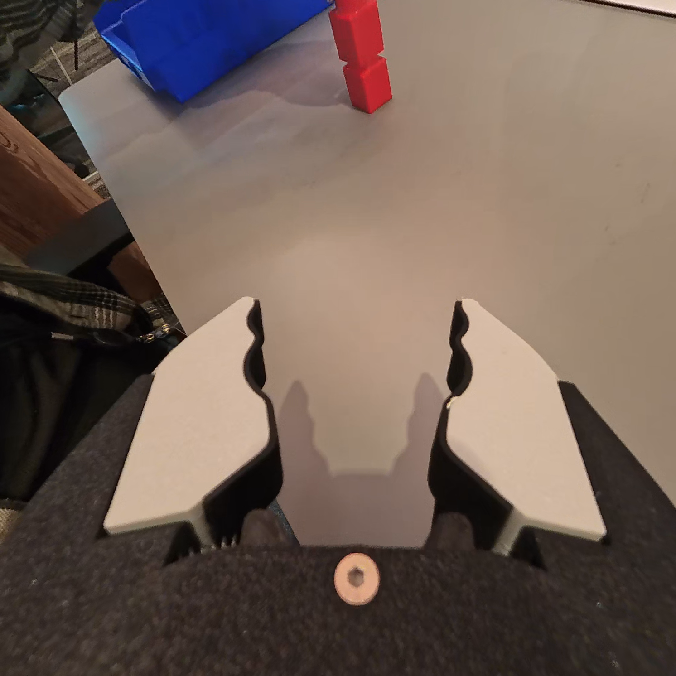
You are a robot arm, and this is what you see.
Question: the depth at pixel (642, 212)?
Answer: 233 millimetres

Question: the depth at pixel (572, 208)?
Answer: 251 millimetres

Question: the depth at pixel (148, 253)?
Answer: 361 millimetres

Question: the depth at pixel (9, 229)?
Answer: 716 millimetres

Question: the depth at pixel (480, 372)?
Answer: 90 millimetres

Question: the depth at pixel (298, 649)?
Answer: 44 millimetres

